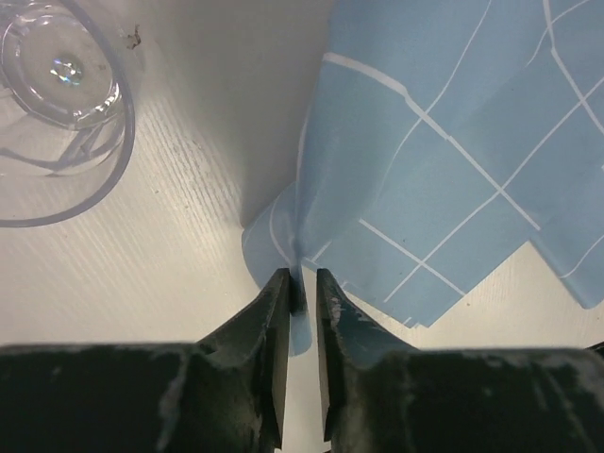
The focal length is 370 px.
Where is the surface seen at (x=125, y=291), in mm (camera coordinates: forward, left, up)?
(250, 124, -45)

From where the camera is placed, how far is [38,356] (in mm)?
33

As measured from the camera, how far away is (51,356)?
0.034 metres

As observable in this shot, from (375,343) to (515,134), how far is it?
23.6 centimetres

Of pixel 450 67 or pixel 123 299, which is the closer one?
pixel 450 67

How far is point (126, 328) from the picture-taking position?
26.6 centimetres

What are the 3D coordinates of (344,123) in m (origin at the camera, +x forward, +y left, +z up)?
(0.197, -0.020, 0.055)

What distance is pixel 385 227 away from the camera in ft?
0.883

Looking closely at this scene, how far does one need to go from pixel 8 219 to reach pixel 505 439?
260mm

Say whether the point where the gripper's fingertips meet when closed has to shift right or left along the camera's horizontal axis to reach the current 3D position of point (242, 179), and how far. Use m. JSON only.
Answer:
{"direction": "left", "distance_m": 0.039}

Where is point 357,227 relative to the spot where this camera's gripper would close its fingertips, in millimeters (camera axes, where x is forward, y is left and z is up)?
(113, -37, 18)

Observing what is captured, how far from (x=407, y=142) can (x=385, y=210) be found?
0.051 meters

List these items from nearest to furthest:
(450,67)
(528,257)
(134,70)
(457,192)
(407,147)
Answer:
(134,70), (450,67), (407,147), (457,192), (528,257)

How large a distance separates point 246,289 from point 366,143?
0.451 ft

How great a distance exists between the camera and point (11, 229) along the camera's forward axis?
0.695 feet

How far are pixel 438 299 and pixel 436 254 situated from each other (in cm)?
5.5

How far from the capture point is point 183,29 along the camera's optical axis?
0.603ft

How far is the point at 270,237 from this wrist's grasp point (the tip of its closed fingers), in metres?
0.100

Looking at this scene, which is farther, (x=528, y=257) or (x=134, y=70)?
(x=528, y=257)

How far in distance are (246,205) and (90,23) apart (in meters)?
0.124

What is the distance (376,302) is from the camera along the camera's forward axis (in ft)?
1.019

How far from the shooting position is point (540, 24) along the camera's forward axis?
218 mm

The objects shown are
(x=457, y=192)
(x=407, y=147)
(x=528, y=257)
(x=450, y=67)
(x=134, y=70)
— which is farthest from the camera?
(x=528, y=257)

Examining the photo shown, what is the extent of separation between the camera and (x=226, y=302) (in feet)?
0.904

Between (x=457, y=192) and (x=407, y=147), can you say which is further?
(x=457, y=192)

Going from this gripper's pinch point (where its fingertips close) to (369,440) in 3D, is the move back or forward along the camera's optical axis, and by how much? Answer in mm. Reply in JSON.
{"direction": "back", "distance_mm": 100}

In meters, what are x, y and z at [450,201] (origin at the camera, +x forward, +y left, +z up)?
(0.270, -0.105, 0.018)
